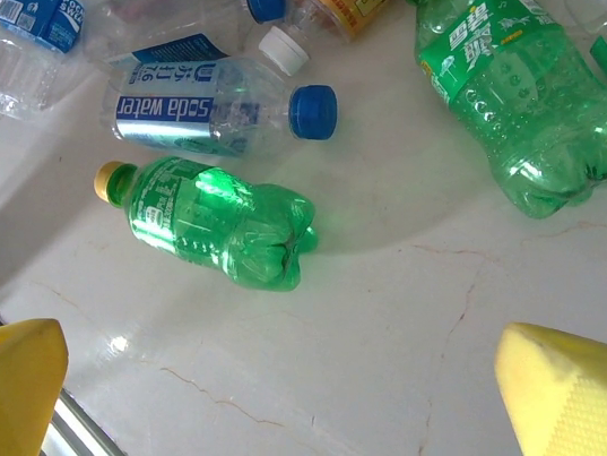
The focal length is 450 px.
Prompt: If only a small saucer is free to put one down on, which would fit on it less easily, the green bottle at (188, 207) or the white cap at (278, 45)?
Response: the green bottle

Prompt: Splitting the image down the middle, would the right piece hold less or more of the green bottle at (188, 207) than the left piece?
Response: less

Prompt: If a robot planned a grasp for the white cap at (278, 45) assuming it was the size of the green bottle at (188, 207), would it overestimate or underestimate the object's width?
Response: overestimate

